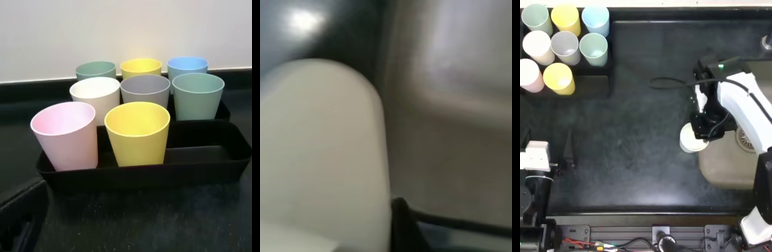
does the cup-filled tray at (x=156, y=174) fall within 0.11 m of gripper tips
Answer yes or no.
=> No
